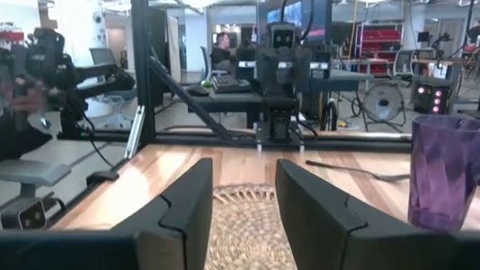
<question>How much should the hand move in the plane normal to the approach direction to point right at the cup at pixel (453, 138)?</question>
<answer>28.0 cm to the right and 8.9 cm down</answer>
